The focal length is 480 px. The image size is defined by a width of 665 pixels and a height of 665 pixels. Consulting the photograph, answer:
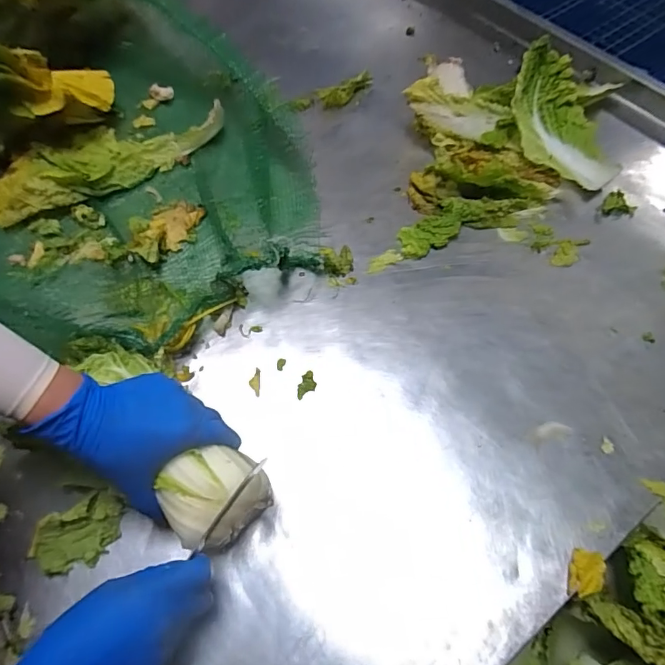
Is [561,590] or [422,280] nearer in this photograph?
[561,590]

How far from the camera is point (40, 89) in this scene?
65.0 cm

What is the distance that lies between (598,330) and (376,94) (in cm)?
52.3

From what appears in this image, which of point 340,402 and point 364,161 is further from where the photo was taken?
point 364,161

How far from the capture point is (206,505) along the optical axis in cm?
40.6

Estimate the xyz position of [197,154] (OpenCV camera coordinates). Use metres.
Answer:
(-0.207, -0.273, 0.731)

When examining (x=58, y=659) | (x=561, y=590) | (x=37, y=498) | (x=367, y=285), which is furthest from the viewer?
(x=367, y=285)

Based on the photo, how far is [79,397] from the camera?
367mm

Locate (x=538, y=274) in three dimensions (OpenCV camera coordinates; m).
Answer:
(0.264, -0.074, 0.610)

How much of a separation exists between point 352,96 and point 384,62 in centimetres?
12.7

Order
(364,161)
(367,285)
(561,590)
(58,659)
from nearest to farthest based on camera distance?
(58,659) < (561,590) < (367,285) < (364,161)

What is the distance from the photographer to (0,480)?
0.50m

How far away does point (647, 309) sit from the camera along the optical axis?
22.79 inches

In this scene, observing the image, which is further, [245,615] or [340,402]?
[340,402]

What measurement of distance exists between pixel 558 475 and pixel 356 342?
26.0 centimetres

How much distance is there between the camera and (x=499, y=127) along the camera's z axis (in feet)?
2.30

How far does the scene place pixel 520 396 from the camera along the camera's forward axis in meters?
0.54

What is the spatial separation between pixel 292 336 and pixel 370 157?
0.33m

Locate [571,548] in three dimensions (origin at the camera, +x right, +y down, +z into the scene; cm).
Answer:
(22.9, 20.7, 45.6)

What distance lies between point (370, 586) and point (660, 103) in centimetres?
79.8

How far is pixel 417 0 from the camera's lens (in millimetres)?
925

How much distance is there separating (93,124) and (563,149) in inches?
28.50

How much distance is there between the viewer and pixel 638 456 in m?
0.50
